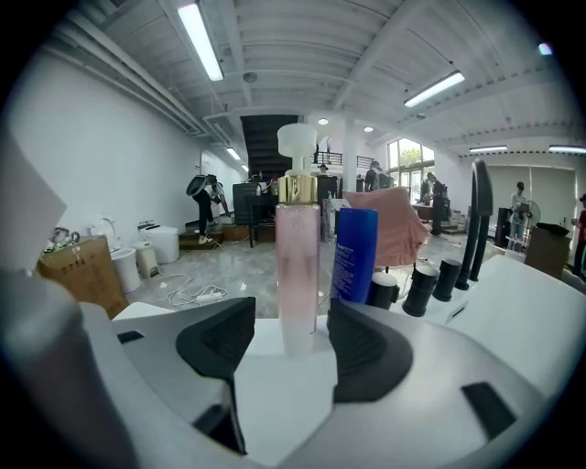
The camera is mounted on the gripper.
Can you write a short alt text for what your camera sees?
Fisheye view from a robot gripper at a pump bottle on a white table, with people and equipment in a large white room behind.
Along the viewing direction, how far away is the point at <395, 132>? Use m. Roughly is fine.
About 2.66 m
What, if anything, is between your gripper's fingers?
A pale pink bottle with a gold collar and a whitish pump top is between my gripper's fingers.
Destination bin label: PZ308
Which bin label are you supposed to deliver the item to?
The item should go to the bin labelled PZ308.
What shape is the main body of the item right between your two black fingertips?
A tall, slim cylinder
